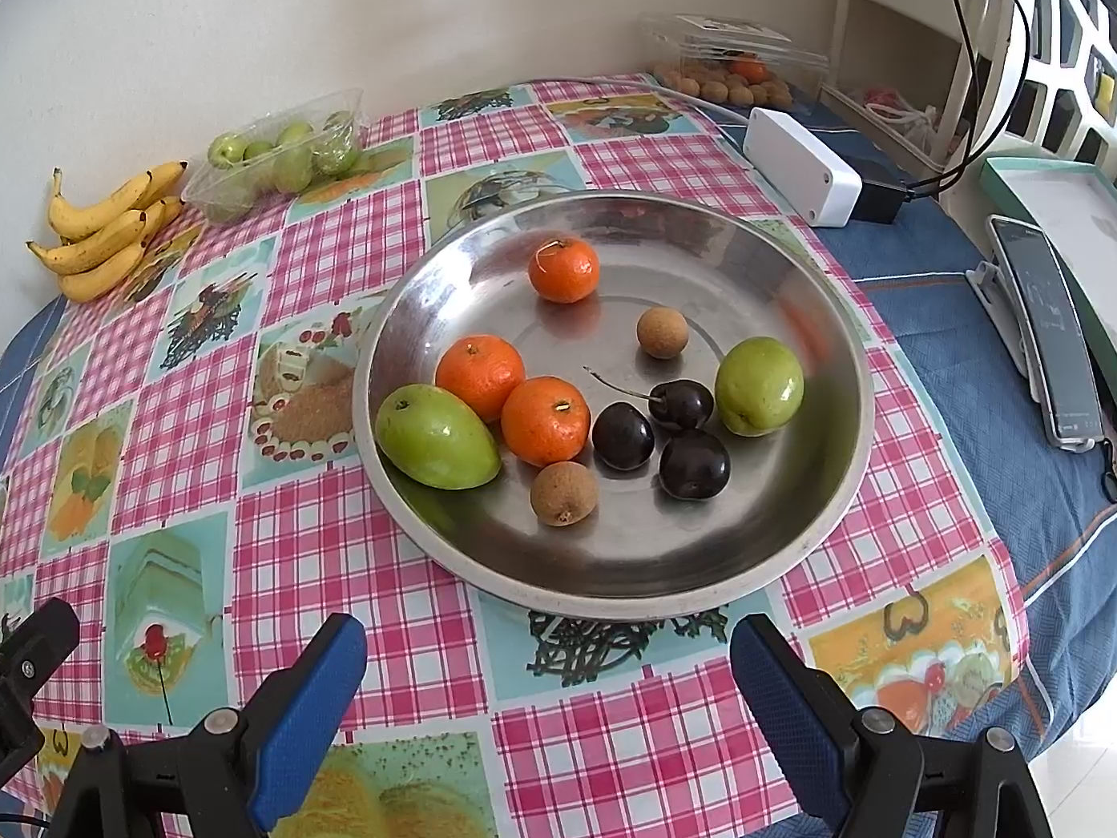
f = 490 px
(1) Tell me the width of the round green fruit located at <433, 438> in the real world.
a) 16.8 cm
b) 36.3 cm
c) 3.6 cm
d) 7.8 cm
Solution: c
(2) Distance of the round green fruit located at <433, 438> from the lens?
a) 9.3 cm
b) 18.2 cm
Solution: b
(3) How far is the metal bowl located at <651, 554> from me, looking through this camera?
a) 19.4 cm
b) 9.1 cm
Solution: a
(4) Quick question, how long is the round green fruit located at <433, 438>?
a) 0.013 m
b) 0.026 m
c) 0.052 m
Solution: c
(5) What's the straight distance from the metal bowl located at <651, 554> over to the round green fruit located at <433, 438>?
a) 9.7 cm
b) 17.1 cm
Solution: a
